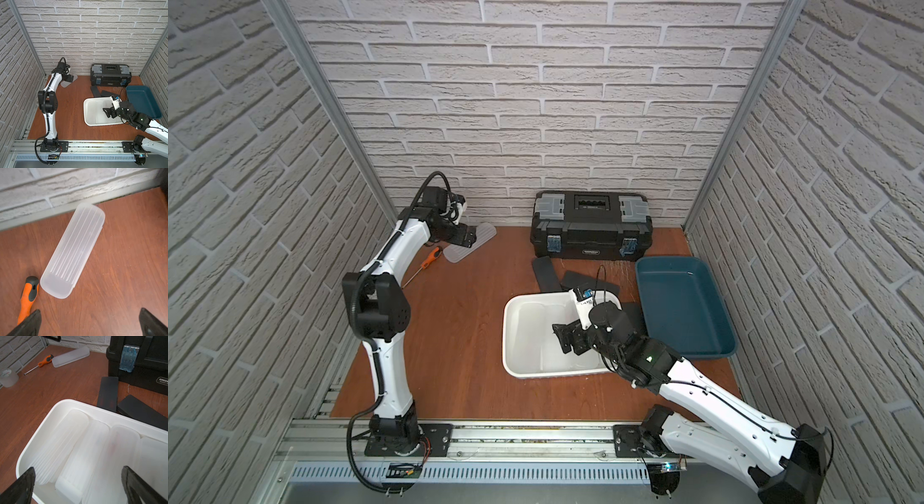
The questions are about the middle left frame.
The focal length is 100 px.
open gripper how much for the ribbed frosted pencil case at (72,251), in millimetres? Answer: approx. 84 mm
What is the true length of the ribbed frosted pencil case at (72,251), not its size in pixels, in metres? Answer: approx. 0.241 m
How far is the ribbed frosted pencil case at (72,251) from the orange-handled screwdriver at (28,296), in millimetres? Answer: approx. 133 mm
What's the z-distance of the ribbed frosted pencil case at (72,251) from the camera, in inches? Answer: approx. 10.0 in
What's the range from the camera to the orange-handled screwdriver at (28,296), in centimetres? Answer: approx. 21.9 cm
